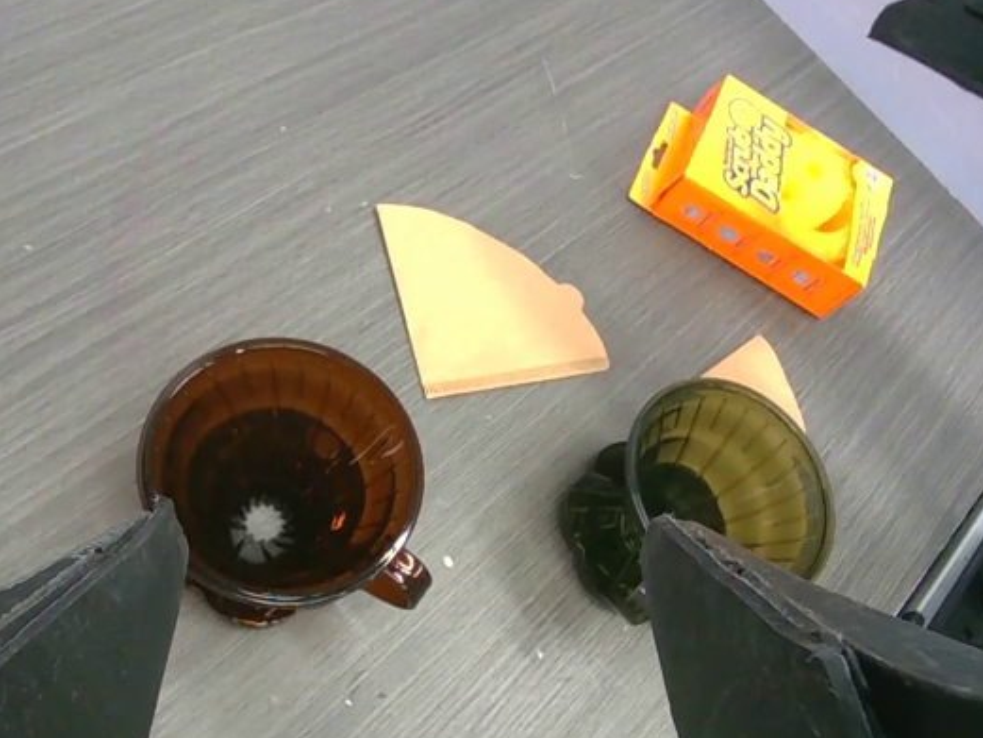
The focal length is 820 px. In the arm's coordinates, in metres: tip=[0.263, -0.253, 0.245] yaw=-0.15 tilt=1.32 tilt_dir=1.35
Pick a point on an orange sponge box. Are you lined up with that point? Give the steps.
Orange sponge box: pixel (748, 178)
Going straight down, the gripper lands at: (276, 690)
Offset right in the picture ≈ 0.255 m
Offset up in the picture ≈ 0.305 m
Picture right, in the arm's axes = (cos(yaw), sin(yaw)) = (cos(-0.15), sin(-0.15)) = (0.989, -0.149)
Picture up, in the arm's axes = (-sin(yaw), cos(yaw)) = (0.149, 0.989)
Move = offset right × picture right + offset up × picture up = 0.255 × (0.989, -0.149) + 0.305 × (0.149, 0.989) = (0.298, 0.264) m
Target = tip + move = (0.263, -0.253) + (0.298, 0.264) = (0.561, 0.011) m
Length of the move = √(0.298² + 0.264²) = 0.398 m
Lined up (within 0.02 m)? 0.398 ≥ 0.02, so no
